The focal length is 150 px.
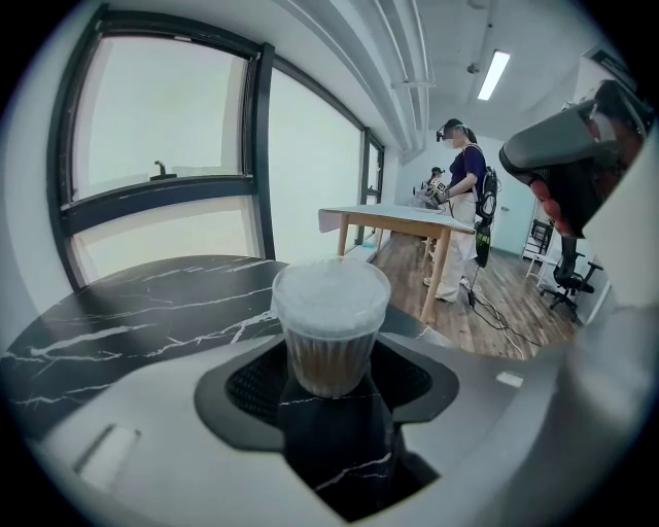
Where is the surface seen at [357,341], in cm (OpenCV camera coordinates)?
(1.6, 4.4, 7.7)

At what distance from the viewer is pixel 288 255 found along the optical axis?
3.867 feet

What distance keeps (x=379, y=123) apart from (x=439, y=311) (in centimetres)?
221.2

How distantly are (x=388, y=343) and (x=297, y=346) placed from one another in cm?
5.6

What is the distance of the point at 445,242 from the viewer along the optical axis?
0.667m

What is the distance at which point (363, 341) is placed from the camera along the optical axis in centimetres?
8.0

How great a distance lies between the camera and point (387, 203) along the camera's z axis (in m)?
2.782

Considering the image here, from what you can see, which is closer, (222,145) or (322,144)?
(222,145)

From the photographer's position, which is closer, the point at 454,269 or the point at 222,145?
the point at 222,145

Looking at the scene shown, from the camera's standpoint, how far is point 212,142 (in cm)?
53.4

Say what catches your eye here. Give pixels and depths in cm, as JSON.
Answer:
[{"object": "lid", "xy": [332, 292], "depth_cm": 8.7}]

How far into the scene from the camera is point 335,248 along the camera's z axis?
1.845m

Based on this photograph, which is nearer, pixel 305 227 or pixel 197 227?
pixel 197 227

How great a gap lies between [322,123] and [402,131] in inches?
71.39

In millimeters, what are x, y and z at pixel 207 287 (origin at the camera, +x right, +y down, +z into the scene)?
(-169, 40, 182)

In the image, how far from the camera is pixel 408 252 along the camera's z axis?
236.6 centimetres

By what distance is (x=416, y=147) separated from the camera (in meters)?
2.720

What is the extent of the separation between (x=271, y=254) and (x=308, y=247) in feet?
1.624
